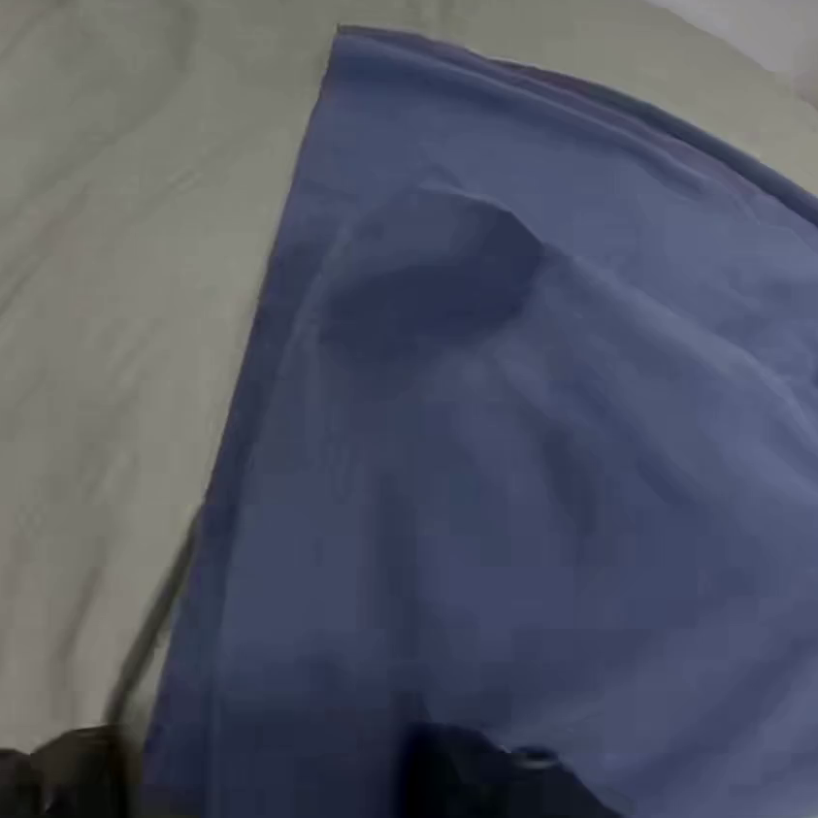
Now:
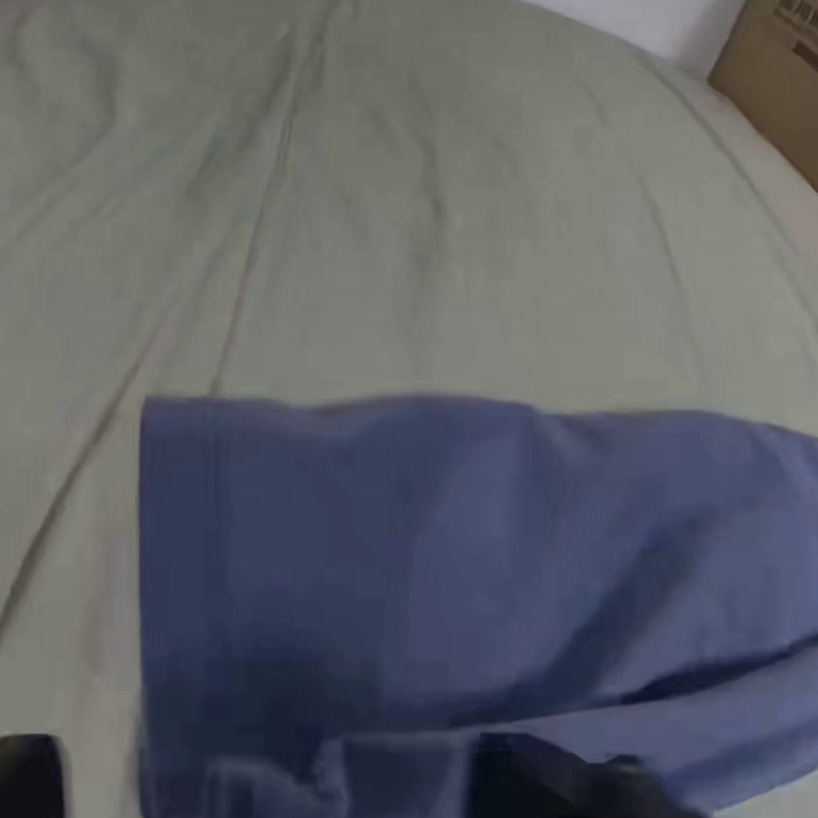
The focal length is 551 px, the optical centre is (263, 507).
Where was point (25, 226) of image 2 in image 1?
[54, 220]
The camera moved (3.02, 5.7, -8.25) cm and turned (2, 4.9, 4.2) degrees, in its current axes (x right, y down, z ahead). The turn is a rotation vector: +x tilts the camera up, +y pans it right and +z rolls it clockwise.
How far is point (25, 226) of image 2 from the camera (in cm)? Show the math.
Match in image 1: (54, 220)
Lens distortion: too large to triangulate
Estimated depth ≈ 23.3 cm
